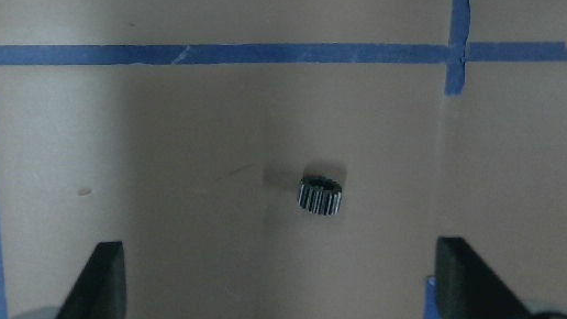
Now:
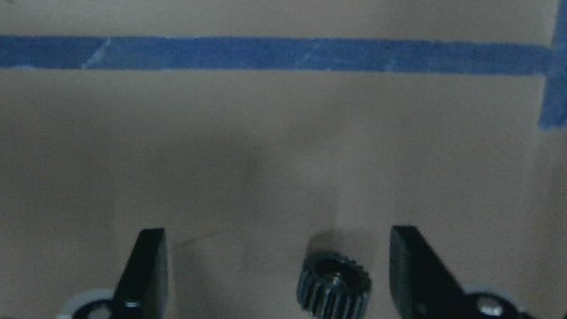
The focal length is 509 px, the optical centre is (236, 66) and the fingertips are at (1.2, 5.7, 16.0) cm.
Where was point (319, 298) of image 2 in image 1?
[312, 200]
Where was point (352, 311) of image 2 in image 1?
[330, 203]
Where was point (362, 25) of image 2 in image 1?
[336, 35]
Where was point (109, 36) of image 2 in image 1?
[188, 44]
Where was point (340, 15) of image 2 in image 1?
[323, 30]
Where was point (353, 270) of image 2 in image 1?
[331, 184]
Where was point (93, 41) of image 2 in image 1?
[179, 47]
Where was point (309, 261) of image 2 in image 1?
[305, 179]
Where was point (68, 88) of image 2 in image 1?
[163, 76]
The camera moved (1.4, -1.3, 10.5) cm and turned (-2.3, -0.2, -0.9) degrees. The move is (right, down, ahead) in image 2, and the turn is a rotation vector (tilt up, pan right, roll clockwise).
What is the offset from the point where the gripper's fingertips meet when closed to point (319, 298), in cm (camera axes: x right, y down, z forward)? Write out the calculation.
Same point in image 1: (312, 200)
Lens distortion: small
Corrected for the turn = (312, 200) rotated by (2.3, 0.2, 0.9) degrees = (311, 180)
Parallax in y = 180 - 298 = -118 px
Pixels from centre = 180 - 66 = 114 px
Depth = (focal length * move down - pixels from centre * move ahead) / parallax = (509 * (-1.3) - 114 * 10.5) / (-118) = (-661.7 - 1197) / (-118) = -1858.7 / (-118) = 15.8 cm
Right of the camera = (x - centre x) * depth / focal length = (319 - 236) * 15.8 / 509 = 2.6 cm
Down from the camera = (y - centre y) * depth / focal length = (298 - 66) * 15.8 / 509 = 7.2 cm
From the fingertips = (right, down, depth) - fingertips = (2.6, 7.2, 15.8) - (1.2, 5.7, 16.0) = (1.4, 1.5, -0.2) cm
Between the fingers? maybe
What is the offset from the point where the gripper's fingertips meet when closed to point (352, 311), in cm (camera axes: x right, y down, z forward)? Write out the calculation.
Same point in image 1: (330, 203)
Lens distortion: small
Corrected for the turn = (330, 203) rotated by (2.3, 0.2, 0.9) degrees = (329, 183)
Parallax in y = 183 - 311 = -128 px
Pixels from centre = 183 - 66 = 117 px
Depth = (focal length * move down - pixels from centre * move ahead) / parallax = (509 * (-1.3) - 117 * 10.5) / (-128) = (-661.7 - 1228.5) / (-128) = -1890.2 / (-128) = 14.8 cm
Right of the camera = (x - centre x) * depth / focal length = (352 - 236) * 14.8 / 509 = 3.4 cm
Down from the camera = (y - centre y) * depth / focal length = (311 - 66) * 14.8 / 509 = 7.1 cm
From the fingertips = (right, down, depth) - fingertips = (3.4, 7.1, 14.8) - (1.2, 5.7, 16.0) = (2.2, 1.4, -1.2) cm
Between the fingers? maybe
